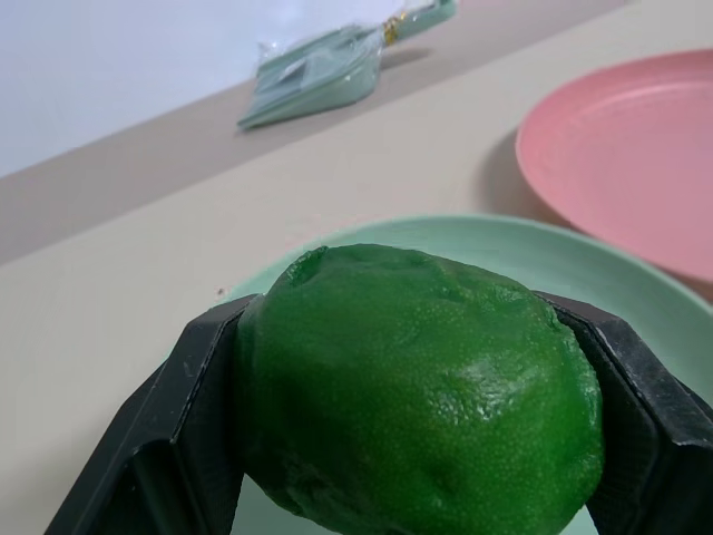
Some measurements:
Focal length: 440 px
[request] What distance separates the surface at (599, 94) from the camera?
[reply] 28.4 cm
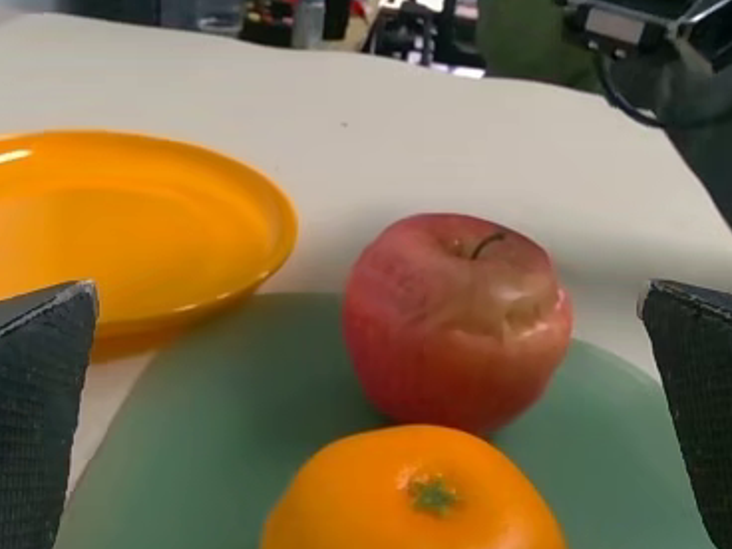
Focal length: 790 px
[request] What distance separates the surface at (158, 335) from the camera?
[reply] 31.6 cm
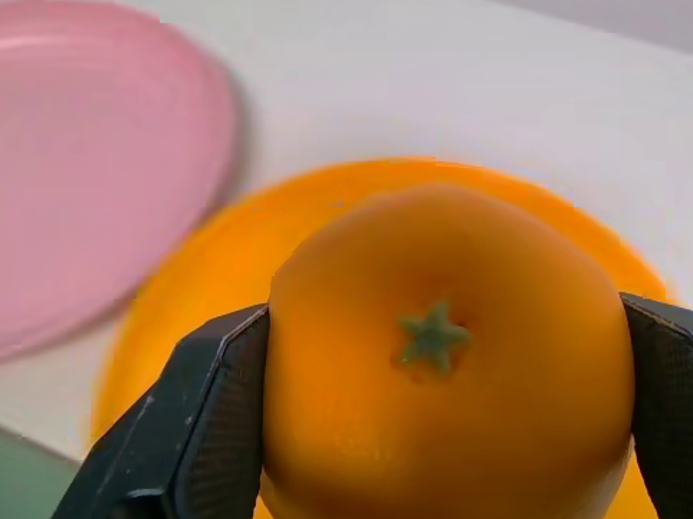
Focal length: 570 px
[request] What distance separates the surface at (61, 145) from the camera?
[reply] 29.2 cm
